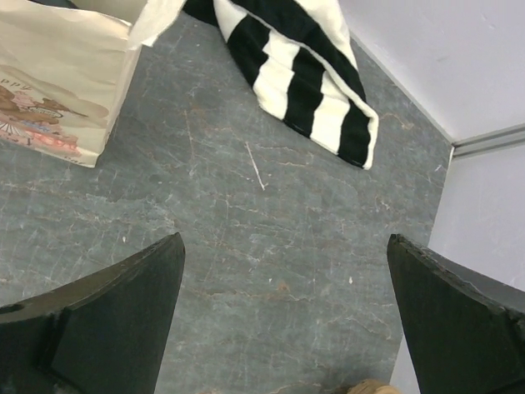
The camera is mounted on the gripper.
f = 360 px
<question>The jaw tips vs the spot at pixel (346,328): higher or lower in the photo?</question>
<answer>Higher</answer>
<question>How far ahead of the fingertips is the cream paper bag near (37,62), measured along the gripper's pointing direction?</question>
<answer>About 8.1 cm</answer>
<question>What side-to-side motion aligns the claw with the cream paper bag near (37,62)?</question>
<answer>Left 12.1 cm</answer>
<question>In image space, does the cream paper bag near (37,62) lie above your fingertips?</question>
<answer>Yes</answer>
